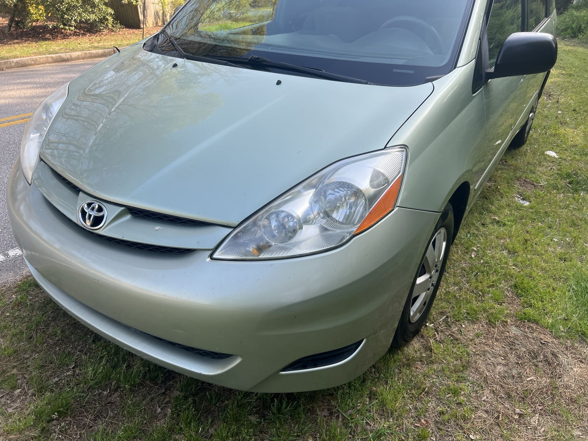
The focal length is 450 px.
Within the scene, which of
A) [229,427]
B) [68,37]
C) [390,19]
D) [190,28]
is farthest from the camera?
[68,37]

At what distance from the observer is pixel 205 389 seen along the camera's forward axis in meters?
1.94

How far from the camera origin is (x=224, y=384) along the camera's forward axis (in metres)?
1.56

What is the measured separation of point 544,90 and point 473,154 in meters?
6.59

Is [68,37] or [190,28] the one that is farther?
[68,37]

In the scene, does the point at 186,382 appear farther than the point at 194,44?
No

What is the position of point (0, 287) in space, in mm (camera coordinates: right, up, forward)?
(-1587, -364, 2436)

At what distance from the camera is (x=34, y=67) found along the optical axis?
8016 millimetres

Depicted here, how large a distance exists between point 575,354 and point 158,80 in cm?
246

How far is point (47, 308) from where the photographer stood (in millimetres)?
2287

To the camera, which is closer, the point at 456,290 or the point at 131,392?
the point at 131,392

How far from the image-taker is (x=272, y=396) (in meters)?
1.89

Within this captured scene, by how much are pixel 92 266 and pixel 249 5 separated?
2.03 meters

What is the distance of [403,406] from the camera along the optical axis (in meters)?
1.91

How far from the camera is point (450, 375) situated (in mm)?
2074

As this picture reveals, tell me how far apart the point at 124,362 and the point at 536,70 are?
236 centimetres

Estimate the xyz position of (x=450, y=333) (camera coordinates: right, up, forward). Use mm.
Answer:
(805, -583, 2318)

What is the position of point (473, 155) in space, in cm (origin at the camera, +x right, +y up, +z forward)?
(85, 31, 212)

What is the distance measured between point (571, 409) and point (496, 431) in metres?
0.40

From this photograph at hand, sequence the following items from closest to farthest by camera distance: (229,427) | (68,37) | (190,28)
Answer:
(229,427), (190,28), (68,37)

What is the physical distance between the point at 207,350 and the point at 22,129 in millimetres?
4084

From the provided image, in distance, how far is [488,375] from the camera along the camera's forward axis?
210 centimetres

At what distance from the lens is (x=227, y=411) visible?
1816 millimetres
